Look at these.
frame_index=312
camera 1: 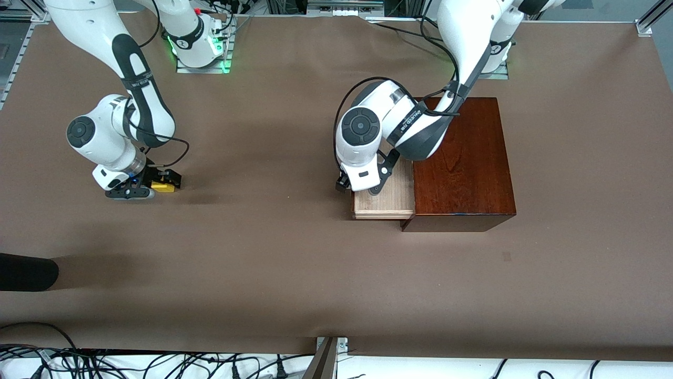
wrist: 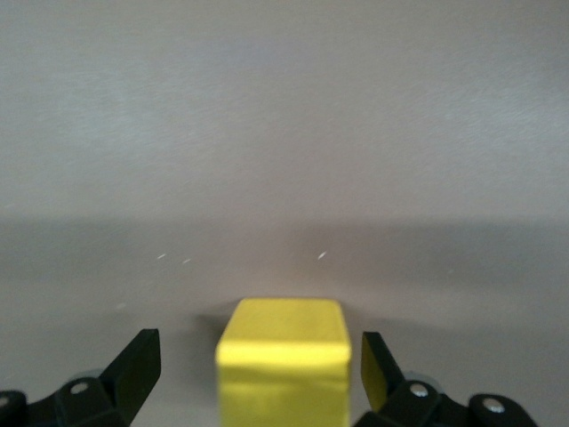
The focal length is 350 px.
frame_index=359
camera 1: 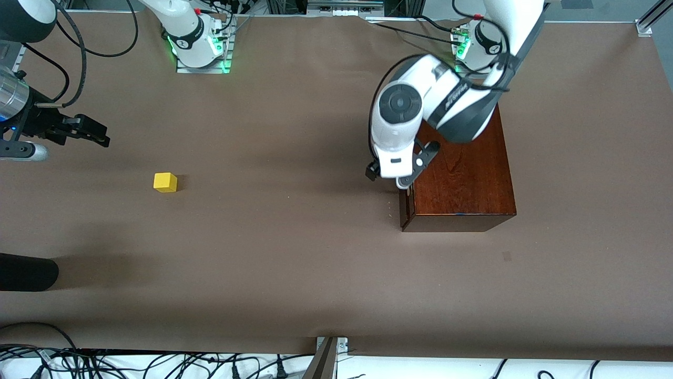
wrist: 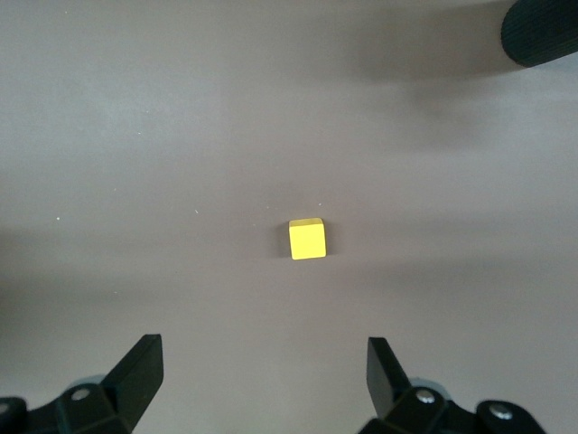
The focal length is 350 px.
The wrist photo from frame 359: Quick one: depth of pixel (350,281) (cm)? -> Roughly 56.6 cm.
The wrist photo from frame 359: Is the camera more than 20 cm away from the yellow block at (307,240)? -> Yes.
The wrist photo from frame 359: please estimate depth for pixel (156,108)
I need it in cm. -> It's about 51.9 cm away.
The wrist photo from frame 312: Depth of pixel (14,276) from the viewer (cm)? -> Roughly 18.1 cm from the viewpoint.
